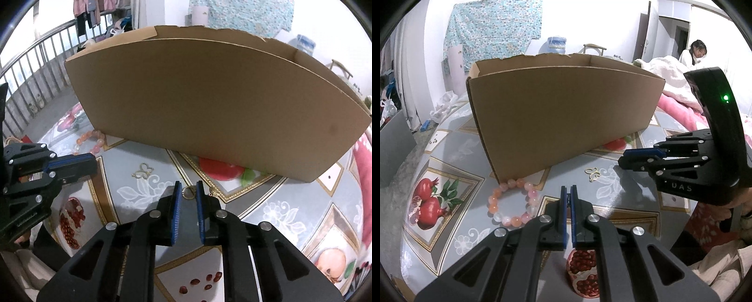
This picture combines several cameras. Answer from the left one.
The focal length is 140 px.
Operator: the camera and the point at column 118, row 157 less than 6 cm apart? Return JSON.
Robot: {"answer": false}
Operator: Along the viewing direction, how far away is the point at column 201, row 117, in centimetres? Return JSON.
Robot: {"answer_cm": 9.6}
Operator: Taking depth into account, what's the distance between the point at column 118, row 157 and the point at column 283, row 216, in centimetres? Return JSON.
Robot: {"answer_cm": 17.4}
